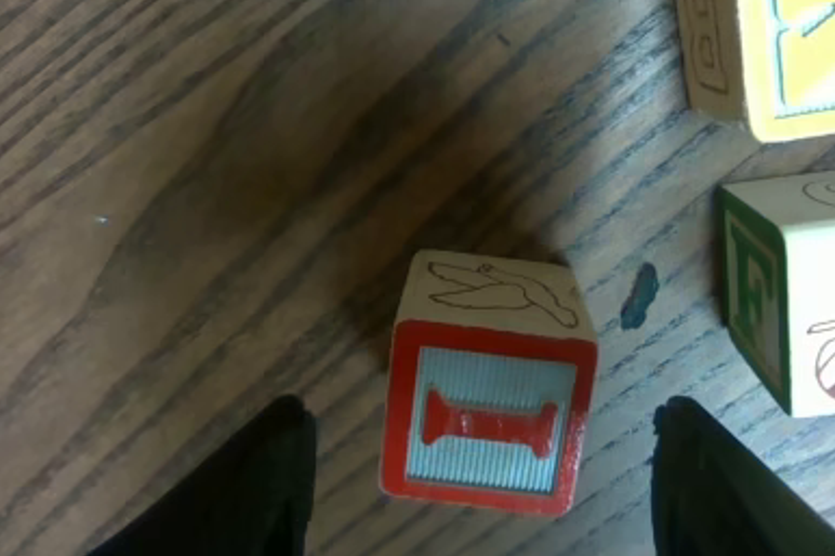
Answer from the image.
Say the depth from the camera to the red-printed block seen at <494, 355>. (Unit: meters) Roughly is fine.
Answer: Roughly 0.10 m from the viewpoint.
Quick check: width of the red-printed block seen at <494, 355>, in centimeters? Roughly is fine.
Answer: Somewhere near 3 cm.
